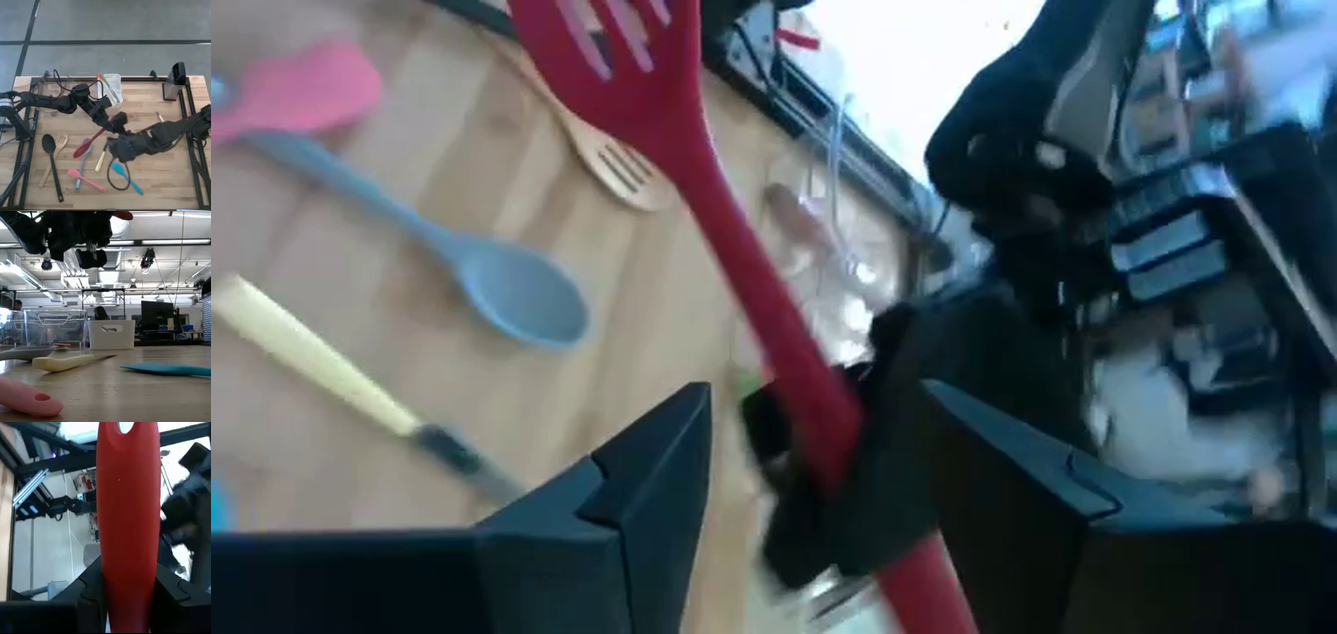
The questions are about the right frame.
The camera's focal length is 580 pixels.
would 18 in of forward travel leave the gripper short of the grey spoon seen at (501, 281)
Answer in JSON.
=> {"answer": false}
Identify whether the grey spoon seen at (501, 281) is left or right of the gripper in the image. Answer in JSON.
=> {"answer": "left"}
